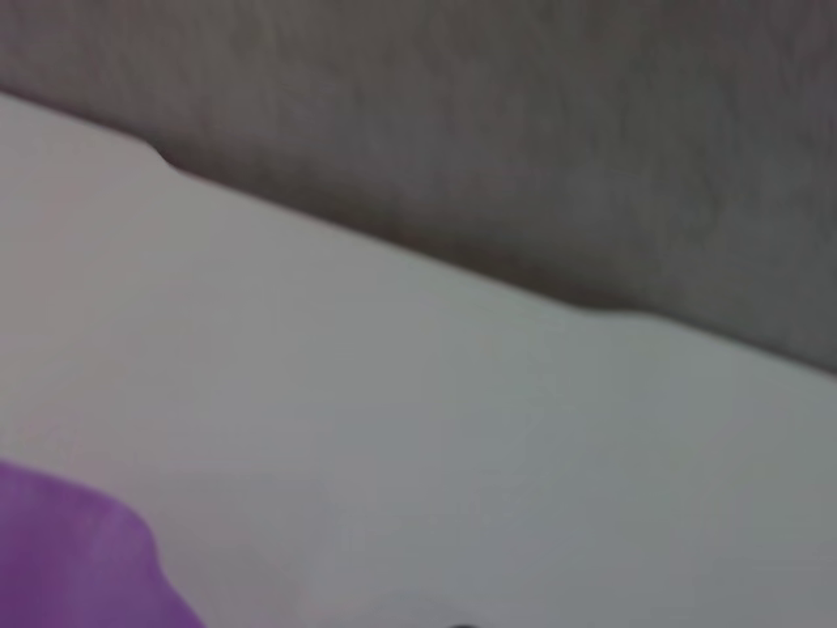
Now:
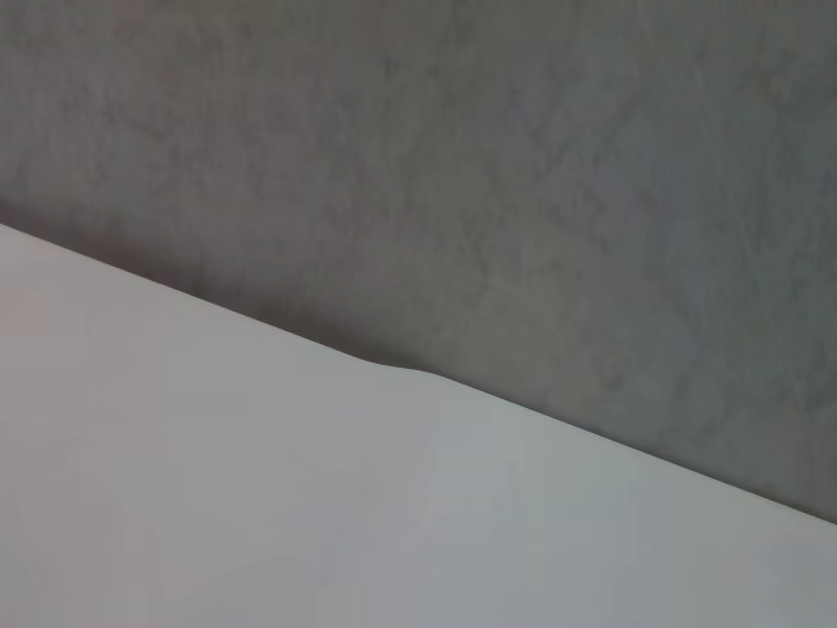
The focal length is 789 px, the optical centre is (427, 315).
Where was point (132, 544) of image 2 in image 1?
[405, 605]
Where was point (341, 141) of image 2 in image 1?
[542, 71]
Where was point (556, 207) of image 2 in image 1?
[808, 135]
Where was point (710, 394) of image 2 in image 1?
out of view
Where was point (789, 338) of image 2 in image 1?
out of view
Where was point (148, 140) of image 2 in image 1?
[330, 82]
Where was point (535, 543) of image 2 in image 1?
[795, 549]
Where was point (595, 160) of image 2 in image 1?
out of view
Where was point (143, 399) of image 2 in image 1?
[374, 402]
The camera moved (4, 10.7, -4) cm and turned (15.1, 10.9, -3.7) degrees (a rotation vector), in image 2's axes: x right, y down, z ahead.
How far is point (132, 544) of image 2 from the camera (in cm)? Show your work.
Same point in image 1: (405, 605)
Lens distortion: small
Without the rotation = (405, 605) rotated by (-15.1, -10.9, 3.7) degrees = (206, 879)
Shift in y = 879 − 544 = 335 px
Pixels from centre = 879 − 315 = 564 px
Depth = (focal length × move down − pixels from centre × move ahead) / shift = (789 × 10.7 − 564 × (-4)) / 335 = (8442.3 − (-2256)) / 335 = 10698.3 / 335 = 31.9 cm
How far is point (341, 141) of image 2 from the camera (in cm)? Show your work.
Same point in image 1: (542, 71)
Lens distortion: small
Without the rotation = (542, 71) rotated by (-15.1, -10.9, 3.7) degrees = (397, 291)
Shift in y = 291 − 141 = 150 px
Pixels from centre = 291 − 315 = -24 px
Depth = (focal length × move down − pixels from centre × move ahead) / shift = (789 × 10.7 − (-24) × (-4)) / 150 = (8442.3 − 96) / 150 = 8346.3 / 150 = 55.6 cm
